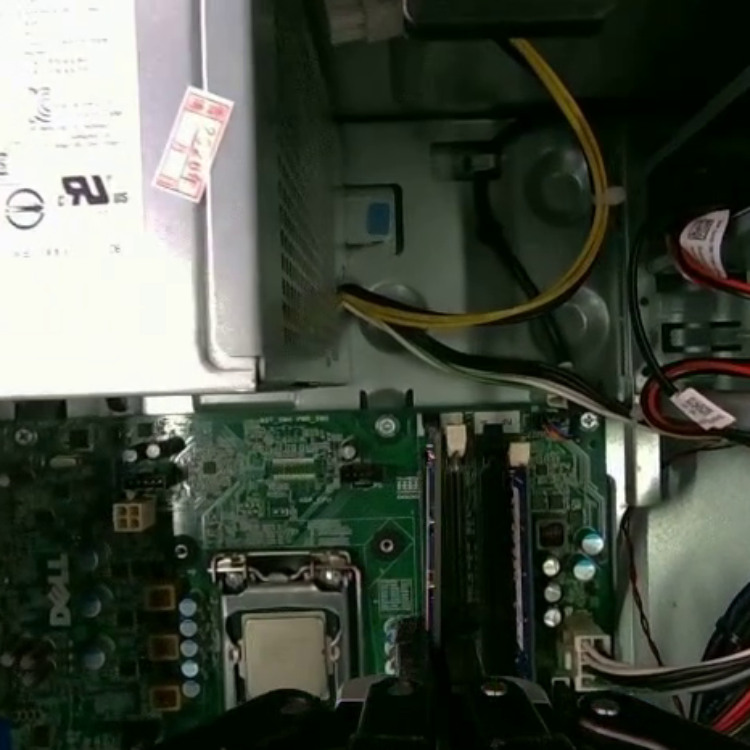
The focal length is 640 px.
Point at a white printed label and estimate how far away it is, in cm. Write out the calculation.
Location: (704, 234)
Edge pixels: (679, 241), (721, 243)
Span in the image = sqrt((721 - 679)^2 + (243 - 241)^2) = 42 px
Real span ≈ 1.2 cm
Depth = focal length * real span / span in the image = 640 * 1.2 / 42 = 18.3 cm
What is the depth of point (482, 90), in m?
0.21
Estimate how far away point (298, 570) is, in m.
0.23
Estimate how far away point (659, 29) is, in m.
0.17
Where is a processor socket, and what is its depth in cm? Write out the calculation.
Location: (292, 604)
Edge pixels: (224, 631), (359, 620)
Span in the image = sqrt((359 - 224)^2 + (631 - 620)^2) = 135 px
Real span ≈ 4.9 cm
Depth = focal length * real span / span in the image = 640 * 4.9 / 135 = 23.2 cm
